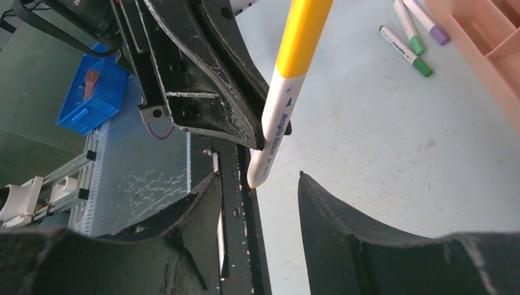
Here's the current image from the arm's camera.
<question>left/right distance from the fingertips to the white marker near column 436, row 31
1. left 25.5 cm
2. right 25.5 cm</question>
<answer>2</answer>
<question>In the left-right direction, how far is the teal-capped marker near column 414, row 59 from the fingers?
1. left 22.4 cm
2. right 22.4 cm</question>
<answer>2</answer>
